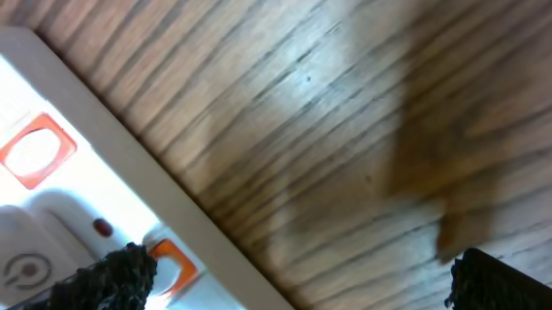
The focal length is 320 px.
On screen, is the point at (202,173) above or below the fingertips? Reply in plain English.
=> In the camera image, the point at (202,173) is above the fingertips.
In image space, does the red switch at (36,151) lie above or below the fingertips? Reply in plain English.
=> The red switch at (36,151) appears above the fingertips in the photo.
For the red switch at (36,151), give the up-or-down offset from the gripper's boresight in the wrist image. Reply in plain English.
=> Shift 0.03m up to line up.
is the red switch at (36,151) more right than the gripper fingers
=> no
